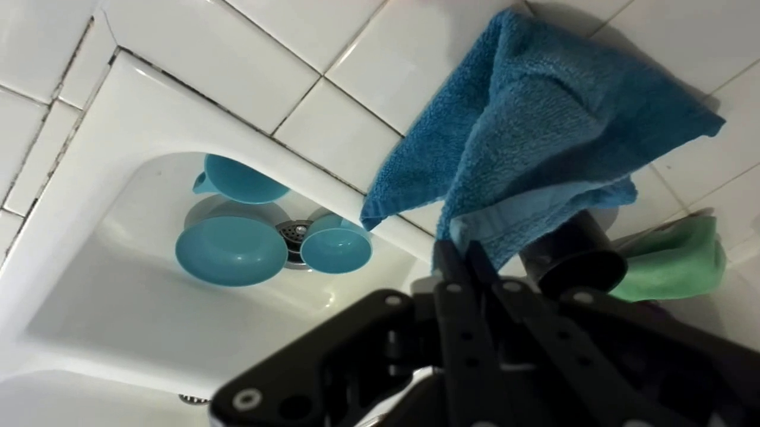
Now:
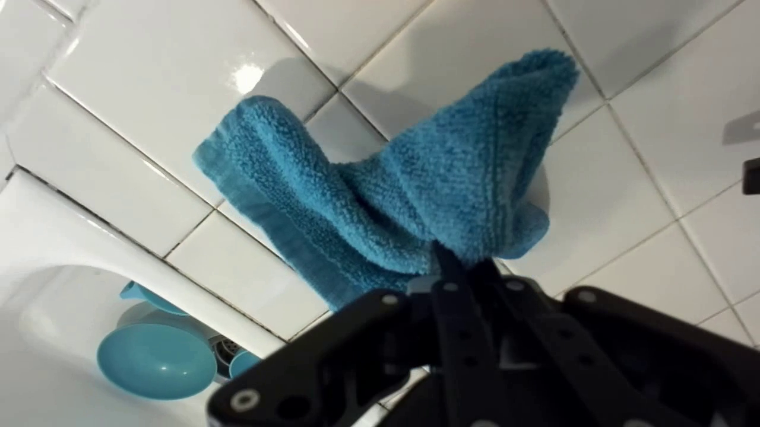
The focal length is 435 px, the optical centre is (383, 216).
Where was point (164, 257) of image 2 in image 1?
[271, 134]
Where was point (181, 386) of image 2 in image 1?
[254, 273]
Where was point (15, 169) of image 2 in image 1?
[117, 52]
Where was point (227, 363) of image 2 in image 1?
[294, 251]
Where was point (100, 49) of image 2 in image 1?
out of view
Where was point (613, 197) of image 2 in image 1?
[732, 18]
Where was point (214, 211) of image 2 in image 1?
[321, 78]
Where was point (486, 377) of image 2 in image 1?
on the gripper
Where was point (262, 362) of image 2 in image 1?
on the gripper
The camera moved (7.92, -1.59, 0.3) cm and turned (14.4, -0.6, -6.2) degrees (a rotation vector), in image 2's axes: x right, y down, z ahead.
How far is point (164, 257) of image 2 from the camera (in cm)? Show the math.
Match in image 1: (271, 134)
Lens distortion: small
Corrected for the turn = (271, 134) rotated by (-14.4, 0.6, 6.2) degrees = (281, 233)
Shift in x = 281 - 164 = 117 px
Pixels from centre = 281 - 383 = -102 px
Depth = (focal length * move right - pixels from centre * move ahead) / shift = (435 * 7.92 - (-102) * 0.3) / 117 = (3445.2 - (-30.6)) / 117 = 3475.8 / 117 = 29.7 cm
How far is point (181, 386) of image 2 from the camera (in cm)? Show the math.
Match in image 1: (254, 273)
Lens distortion: small
Corrected for the turn = (254, 273) rotated by (-14.4, 0.6, 6.2) degrees = (239, 374)
Shift in x = 239 - 181 = 58 px
Pixels from centre = 239 - 383 = -144 px
Depth = (focal length * move right - pixels from centre * move ahead) / shift = (435 * 7.92 - (-144) * 0.3) / 58 = (3445.2 - (-43.2)) / 58 = 3488.4 / 58 = 60.1 cm
